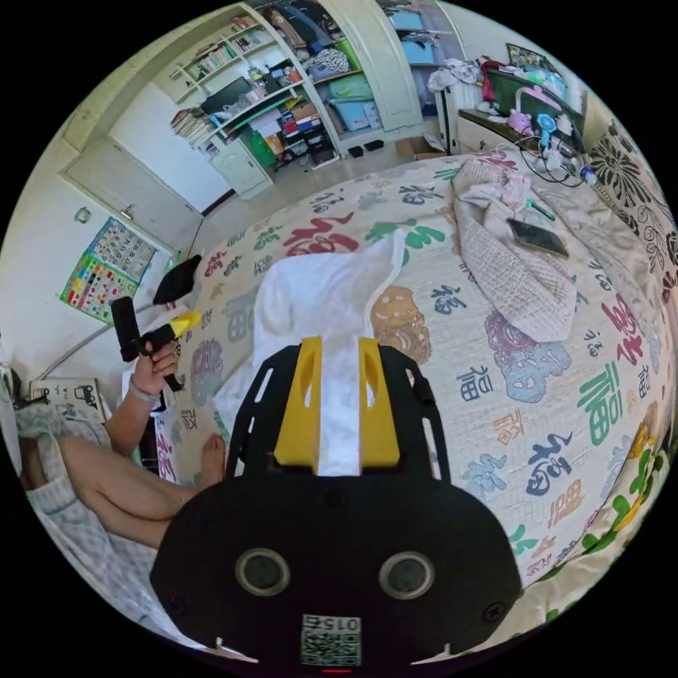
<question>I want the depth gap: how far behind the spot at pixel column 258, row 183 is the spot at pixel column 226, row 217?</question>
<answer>~23.4 centimeters</answer>
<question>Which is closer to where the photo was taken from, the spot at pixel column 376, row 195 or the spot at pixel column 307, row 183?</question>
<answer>the spot at pixel column 376, row 195</answer>
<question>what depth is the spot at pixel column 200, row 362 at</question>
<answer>~48.2 centimeters</answer>
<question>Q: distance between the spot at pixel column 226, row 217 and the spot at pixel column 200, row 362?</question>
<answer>~215.2 centimeters</answer>
